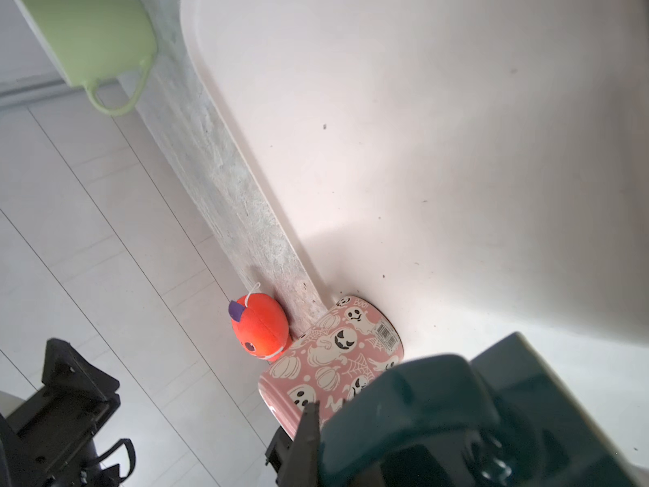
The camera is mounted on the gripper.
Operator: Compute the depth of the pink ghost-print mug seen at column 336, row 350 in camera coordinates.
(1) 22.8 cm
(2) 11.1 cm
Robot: 1
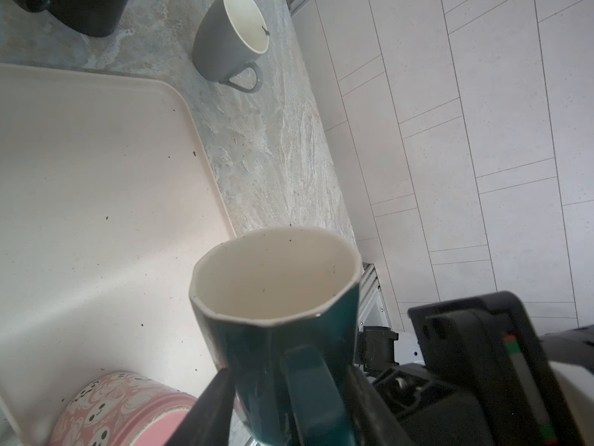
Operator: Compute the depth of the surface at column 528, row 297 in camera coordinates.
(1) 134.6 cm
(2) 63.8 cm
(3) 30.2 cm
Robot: 2
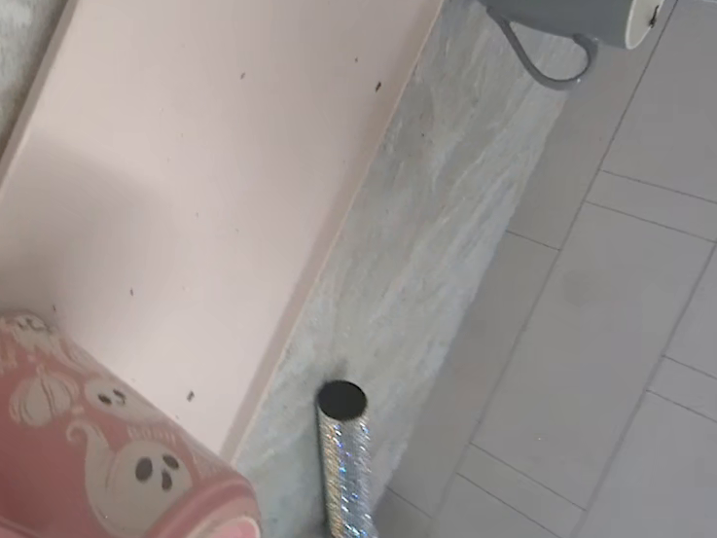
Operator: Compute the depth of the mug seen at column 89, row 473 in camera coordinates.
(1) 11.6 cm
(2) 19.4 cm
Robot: 2
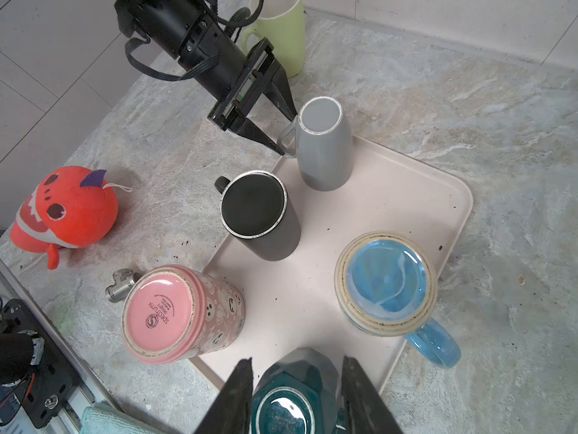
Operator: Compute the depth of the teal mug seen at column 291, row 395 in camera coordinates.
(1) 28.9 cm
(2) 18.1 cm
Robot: 2
